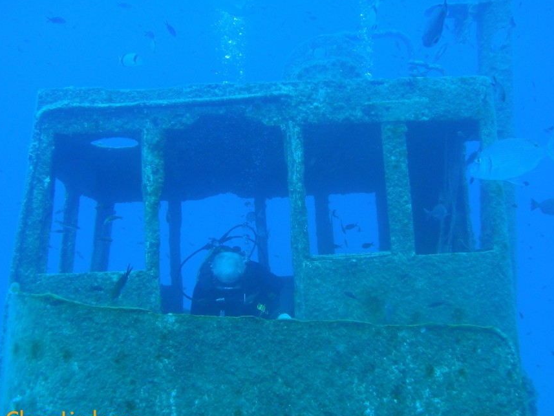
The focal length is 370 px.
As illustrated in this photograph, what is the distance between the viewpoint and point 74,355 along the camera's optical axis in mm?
2063

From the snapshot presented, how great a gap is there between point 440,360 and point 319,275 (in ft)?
5.49

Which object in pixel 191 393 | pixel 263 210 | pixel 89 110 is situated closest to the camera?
pixel 191 393

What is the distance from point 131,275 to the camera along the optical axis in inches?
147

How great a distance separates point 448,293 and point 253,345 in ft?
7.58

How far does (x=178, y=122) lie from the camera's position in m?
4.30

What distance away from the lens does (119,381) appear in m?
2.01

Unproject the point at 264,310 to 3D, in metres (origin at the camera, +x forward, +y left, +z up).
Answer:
(4.58, 0.15, -1.27)

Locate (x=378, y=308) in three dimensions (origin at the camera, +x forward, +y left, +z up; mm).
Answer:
(3548, -961, -961)

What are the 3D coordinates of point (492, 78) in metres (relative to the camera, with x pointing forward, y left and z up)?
(4.47, -2.49, 1.49)

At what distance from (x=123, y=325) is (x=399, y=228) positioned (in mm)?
2836

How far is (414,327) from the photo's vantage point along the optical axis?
2.17m

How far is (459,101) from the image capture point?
4.23 meters

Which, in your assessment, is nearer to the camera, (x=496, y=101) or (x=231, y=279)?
(x=231, y=279)

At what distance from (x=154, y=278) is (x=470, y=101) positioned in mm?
3902

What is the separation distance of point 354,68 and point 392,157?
299 cm

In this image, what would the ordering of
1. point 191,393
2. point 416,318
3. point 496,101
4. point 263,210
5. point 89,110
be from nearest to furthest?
point 191,393 → point 416,318 → point 89,110 → point 496,101 → point 263,210

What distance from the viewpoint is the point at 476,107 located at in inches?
167

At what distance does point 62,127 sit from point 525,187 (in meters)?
79.8

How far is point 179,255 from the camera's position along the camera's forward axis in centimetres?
806

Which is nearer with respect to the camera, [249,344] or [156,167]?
[249,344]

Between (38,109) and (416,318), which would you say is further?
(38,109)

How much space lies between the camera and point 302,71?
21.0 feet
